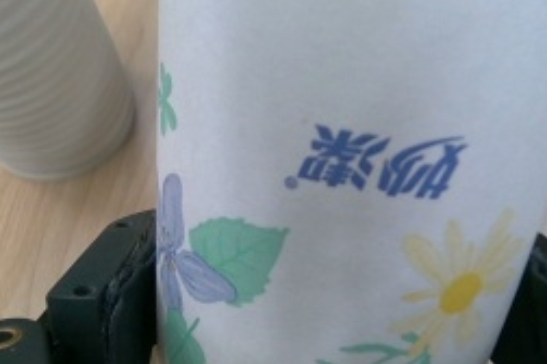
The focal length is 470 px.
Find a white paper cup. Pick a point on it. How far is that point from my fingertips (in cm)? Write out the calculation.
Where the fingertips would meet: pixel (307, 263), depth ≈ 11.2 cm
White paper cup: pixel (372, 98), depth ≈ 4.9 cm
Forward = object depth − fingertip depth = 4.9 − 11.2 = -6.3 cm
Right of the fingertips ≈ 0.1 cm
Down from the fingertips ≈ -2.1 cm
Distance = √(forward² + right² + down²) = √((-6.3)² + 0.1² + (-2.1)²) = 6.6 cm
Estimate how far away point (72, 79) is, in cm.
16.8
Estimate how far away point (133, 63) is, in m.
0.229
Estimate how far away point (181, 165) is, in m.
0.063
